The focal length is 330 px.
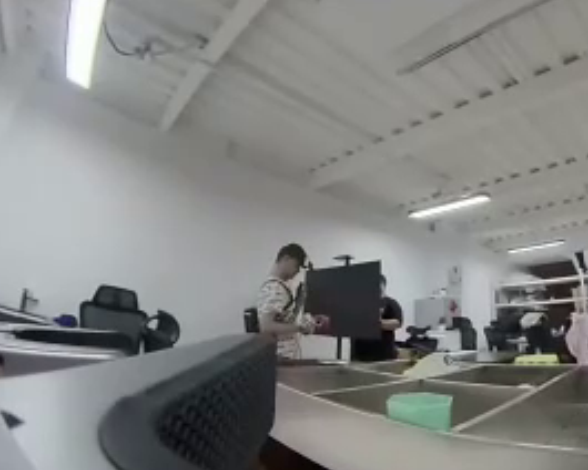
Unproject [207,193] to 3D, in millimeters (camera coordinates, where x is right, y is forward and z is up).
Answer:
(-923, 3744, 415)

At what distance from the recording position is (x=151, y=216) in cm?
346.3

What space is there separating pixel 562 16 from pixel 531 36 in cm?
25.6

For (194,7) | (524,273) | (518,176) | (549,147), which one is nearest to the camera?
(194,7)

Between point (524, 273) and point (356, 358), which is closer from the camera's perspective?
point (356, 358)

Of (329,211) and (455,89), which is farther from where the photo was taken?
(329,211)

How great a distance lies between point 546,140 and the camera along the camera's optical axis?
268.1 centimetres

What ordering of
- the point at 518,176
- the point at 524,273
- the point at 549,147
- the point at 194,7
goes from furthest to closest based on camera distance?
the point at 524,273, the point at 518,176, the point at 549,147, the point at 194,7

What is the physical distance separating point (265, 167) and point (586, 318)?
3.715 m

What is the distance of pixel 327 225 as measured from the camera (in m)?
4.438

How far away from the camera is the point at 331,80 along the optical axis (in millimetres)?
2537

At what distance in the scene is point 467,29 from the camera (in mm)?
1379

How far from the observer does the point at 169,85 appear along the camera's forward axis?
294.7 centimetres

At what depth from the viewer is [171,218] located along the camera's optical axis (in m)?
3.554

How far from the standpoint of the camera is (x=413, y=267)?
5071 mm

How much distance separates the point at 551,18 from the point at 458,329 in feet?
14.060

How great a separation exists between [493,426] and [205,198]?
366.5cm

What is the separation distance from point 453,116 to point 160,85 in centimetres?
264.6

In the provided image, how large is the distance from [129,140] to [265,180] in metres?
1.516

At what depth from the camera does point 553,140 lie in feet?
8.702

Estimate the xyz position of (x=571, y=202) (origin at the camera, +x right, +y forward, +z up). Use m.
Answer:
(3.688, 3.486, 0.311)

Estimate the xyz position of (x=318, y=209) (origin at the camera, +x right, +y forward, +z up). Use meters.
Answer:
(0.304, 4.412, 0.322)
